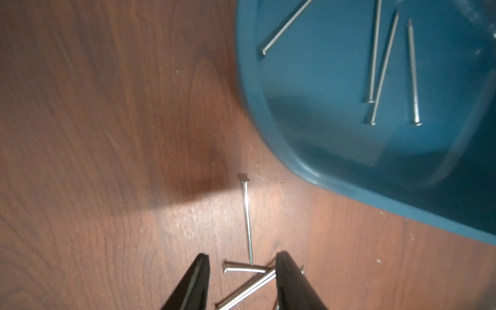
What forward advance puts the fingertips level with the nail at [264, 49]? The nail at [264, 49]: 6.5 centimeters.
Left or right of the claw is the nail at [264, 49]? Going by the photo, right.
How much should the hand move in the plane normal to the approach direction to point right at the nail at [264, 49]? The gripper should go 1.2 centimeters to the right and 9.5 centimeters up.
